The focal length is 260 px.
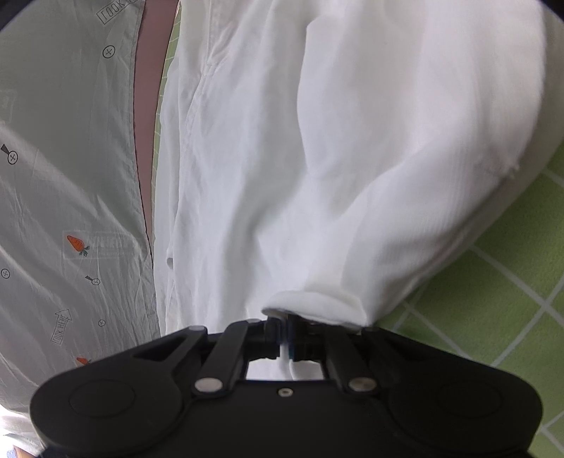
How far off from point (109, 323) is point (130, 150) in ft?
1.92

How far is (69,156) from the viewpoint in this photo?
15.43 inches

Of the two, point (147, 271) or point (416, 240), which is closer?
point (416, 240)

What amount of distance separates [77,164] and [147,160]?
0.562ft

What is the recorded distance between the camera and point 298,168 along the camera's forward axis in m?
0.15

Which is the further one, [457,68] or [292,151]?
[292,151]

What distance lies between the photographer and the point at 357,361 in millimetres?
70

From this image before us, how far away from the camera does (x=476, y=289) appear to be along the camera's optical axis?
0.08m

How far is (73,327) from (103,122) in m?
0.62

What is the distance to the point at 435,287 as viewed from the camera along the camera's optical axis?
99mm

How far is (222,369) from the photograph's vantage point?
66 millimetres

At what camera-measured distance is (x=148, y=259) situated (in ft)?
2.13

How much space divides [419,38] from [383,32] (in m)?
0.02

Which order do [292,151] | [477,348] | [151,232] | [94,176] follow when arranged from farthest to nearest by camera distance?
[151,232]
[94,176]
[292,151]
[477,348]

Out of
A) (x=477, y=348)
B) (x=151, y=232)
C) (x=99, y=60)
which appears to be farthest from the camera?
(x=151, y=232)

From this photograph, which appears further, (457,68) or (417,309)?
(417,309)

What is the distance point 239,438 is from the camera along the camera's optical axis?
4.1 centimetres

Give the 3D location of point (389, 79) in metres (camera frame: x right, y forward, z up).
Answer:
(0.045, 0.095, 0.074)

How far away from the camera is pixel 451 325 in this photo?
0.09 metres

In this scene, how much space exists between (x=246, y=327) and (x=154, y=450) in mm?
67

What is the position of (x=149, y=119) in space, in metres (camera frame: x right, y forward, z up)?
(-0.293, 0.459, 0.267)

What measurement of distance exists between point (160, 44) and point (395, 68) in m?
0.53

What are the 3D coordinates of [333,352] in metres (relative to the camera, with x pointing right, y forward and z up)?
(0.014, 0.078, -0.034)
